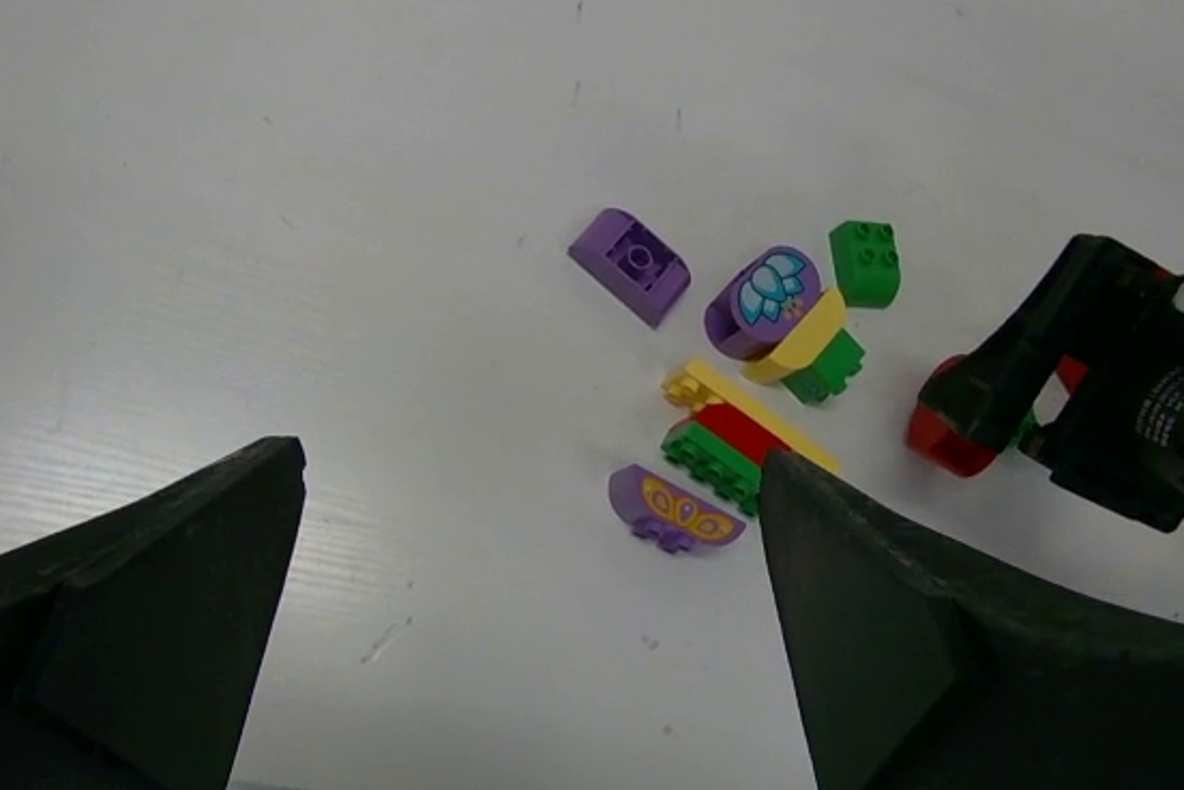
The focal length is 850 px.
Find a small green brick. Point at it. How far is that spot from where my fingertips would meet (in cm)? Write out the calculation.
Where the fingertips would meet: at (525, 463), depth: about 14.9 cm
Small green brick: at (867, 265), depth: about 48.5 cm
Forward = object depth - fingertip depth = 48.5 - 14.9 = 33.6 cm
Right of the fingertips: about 18.4 cm
Down from the fingertips: about -7.6 cm
Total distance = sqrt(forward^2 + right^2 + down^2) = sqrt(33.6^2 + 18.4^2 + (-7.6)^2) = 39.1 cm
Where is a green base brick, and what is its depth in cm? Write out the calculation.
Location: (833, 370)
Opposite edges: (799, 397), (859, 345)
Apparent span = sqrt((859 - 799)^2 + (397 - 345)^2) = 79 px
Actual span: about 4.2 cm
Depth = focal length * actual span / apparent span = 850 * 4.2 / 79 = 45.2 cm
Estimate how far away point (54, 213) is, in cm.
37.7
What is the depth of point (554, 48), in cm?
48.4
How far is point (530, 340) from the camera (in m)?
0.429
